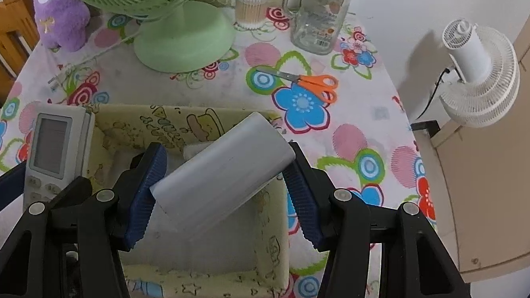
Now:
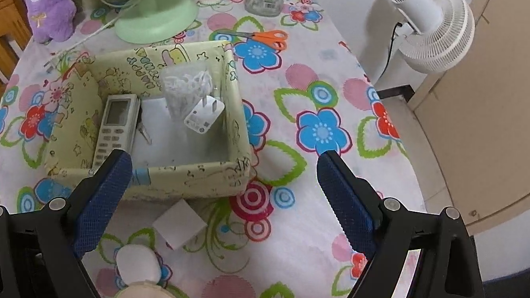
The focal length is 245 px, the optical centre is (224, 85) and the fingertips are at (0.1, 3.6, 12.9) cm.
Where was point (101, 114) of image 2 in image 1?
[106, 169]
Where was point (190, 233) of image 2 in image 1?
out of view
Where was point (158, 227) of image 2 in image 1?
out of view
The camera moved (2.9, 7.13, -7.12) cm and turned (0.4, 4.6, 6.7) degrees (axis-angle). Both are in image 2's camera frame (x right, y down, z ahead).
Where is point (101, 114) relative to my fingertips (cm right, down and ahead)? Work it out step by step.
In image 1: (106, 169)
Lens distortion: too large to triangulate
Depth ≈ 30.7 cm
Right of the camera ≈ -17.0 cm
Down from the camera ≈ 4.0 cm
Offset = (right, down, depth) - fingertips = (-17.0, 4.0, 30.7) - (0.1, 3.6, 12.9) = (-17.1, 0.4, 17.8) cm
Between the fingers? no
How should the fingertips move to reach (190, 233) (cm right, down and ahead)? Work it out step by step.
In image 1: out of view, so can't triangulate
Depth ≈ 21.5 cm
Right of the camera ≈ -3.4 cm
Down from the camera ≈ 15.1 cm
Offset = (right, down, depth) - fingertips = (-3.4, 15.1, 21.5) - (0.1, 3.6, 12.9) = (-3.5, 11.5, 8.6) cm
Between the fingers? no
